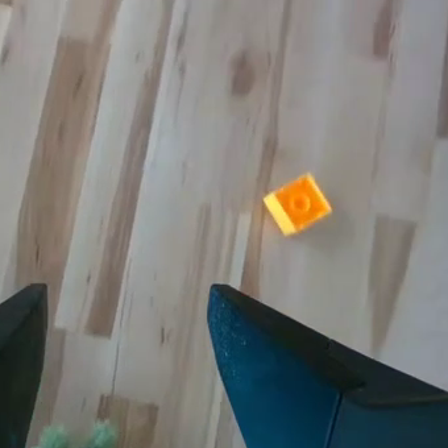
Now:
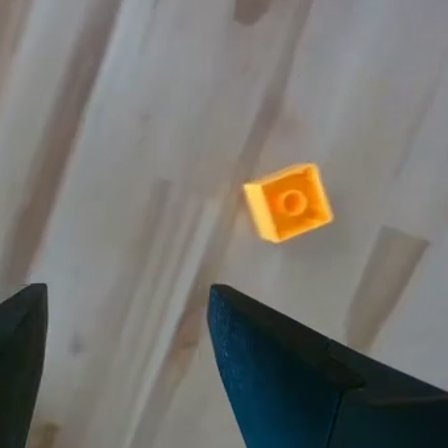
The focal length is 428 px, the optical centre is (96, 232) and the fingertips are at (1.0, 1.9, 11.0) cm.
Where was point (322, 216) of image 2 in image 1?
[323, 209]
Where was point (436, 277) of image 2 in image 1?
[431, 250]
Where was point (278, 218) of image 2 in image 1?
[293, 216]
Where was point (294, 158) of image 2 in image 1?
[295, 175]
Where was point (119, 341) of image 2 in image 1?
[195, 329]
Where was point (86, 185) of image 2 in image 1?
[151, 215]
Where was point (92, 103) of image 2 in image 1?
[147, 162]
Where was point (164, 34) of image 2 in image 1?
[187, 112]
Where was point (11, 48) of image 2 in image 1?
[90, 131]
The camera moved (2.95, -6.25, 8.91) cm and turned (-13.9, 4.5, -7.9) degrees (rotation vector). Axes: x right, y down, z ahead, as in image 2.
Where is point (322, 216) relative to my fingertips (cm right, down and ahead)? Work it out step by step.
Same point in image 1: (323, 209)
Lens distortion: small
Corrected for the turn = (323, 209) rotated by (13.9, -4.5, 7.9) degrees = (296, 134)
Shift in y = 134 - 216 = -82 px
Pixels from centre = 134 - 232 = -98 px
Depth = (focal length · move down - pixels from centre · move ahead) / shift = (428 · (-6.25) - (-98) · 8.91) / (-82) = (-2675 - (-873.18)) / (-82) = -1801.82 / (-82) = 22.0 cm
Right of the camera = (x - centre x) · depth / focal length = (322 - 96) · 22.0 / 428 = 11.6 cm
Down from the camera = (y - centre y) · depth / focal length = (216 - 232) · 22.0 / 428 = -0.8 cm
From the fingertips = (right, down, depth) - fingertips = (11.6, -0.8, 22.0) - (1.0, 1.9, 11.0) = (10.6, -2.7, 11.0) cm
Between the fingers? no
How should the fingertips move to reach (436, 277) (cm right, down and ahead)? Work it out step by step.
Same point in image 1: (431, 250)
Lens distortion: small
Corrected for the turn = (431, 250) rotated by (13.9, -4.5, 7.9) degrees = (383, 189)
Shift in y = 189 - 277 = -88 px
Pixels from centre = 189 - 232 = -43 px
Depth = (focal length · move down - pixels from centre · move ahead) / shift = (428 · (-6.25) - (-43) · 8.91) / (-88) = (-2675 - (-383.13)) / (-88) = -2291.87 / (-88) = 26.0 cm
Right of the camera ≈ 20.9 cm
Down from the camera ≈ 2.8 cm
From the fingertips = (right, down, depth) - fingertips = (20.9, 2.8, 26.0) - (1.0, 1.9, 11.0) = (19.9, 0.9, 15.0) cm
Between the fingers? no
